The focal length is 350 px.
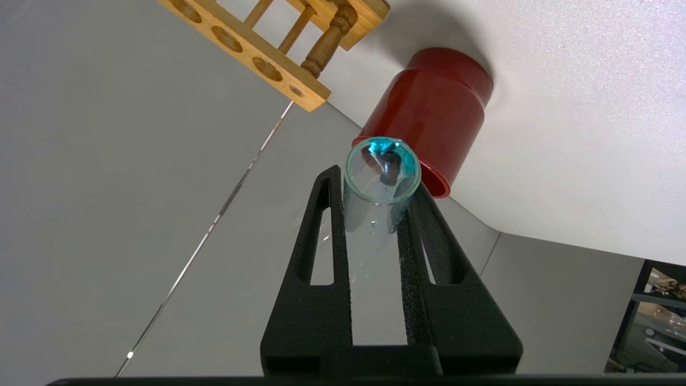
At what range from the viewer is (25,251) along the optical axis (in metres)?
0.352

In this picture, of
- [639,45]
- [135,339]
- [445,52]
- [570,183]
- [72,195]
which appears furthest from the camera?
[135,339]

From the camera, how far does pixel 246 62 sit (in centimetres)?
23.2

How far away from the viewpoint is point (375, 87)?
1.177ft

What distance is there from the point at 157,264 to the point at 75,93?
20.2cm

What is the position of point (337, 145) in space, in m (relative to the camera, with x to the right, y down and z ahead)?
(-0.002, -0.061, 0.471)

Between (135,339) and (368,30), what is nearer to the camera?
(368,30)

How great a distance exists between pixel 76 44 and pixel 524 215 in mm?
560

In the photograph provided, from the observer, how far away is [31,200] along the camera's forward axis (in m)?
0.352

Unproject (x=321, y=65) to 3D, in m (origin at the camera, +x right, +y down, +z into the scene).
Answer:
(-0.012, -0.085, 0.235)

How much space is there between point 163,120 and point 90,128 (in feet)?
0.236

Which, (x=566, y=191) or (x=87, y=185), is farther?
(x=87, y=185)

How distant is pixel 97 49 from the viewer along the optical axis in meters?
0.362

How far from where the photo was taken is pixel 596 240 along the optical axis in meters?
0.407

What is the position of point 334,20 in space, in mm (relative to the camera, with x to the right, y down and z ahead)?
(-3, -122, 247)

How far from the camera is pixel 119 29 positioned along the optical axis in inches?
14.50

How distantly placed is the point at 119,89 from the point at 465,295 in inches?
16.54

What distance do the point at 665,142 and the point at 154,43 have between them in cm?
46.7

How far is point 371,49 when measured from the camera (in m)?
0.302

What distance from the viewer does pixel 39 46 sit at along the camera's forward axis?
13.58 inches

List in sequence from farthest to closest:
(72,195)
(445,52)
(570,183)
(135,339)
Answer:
(135,339) → (72,195) → (570,183) → (445,52)

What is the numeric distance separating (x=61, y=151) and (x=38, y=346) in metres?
0.206

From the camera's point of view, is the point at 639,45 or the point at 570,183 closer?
the point at 639,45
